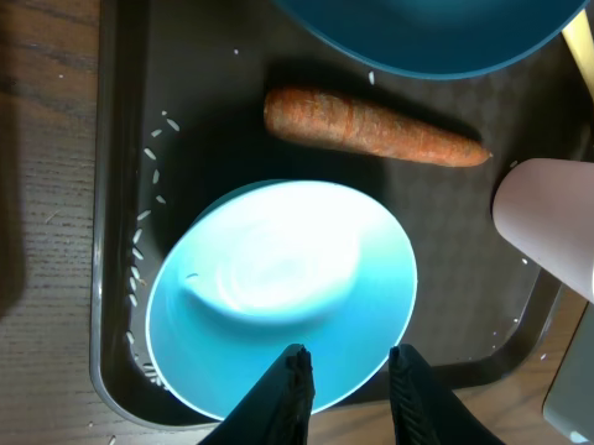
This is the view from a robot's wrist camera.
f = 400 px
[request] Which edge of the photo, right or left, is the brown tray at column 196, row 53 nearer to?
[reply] left
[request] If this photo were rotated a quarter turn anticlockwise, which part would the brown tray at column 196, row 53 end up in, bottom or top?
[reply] bottom
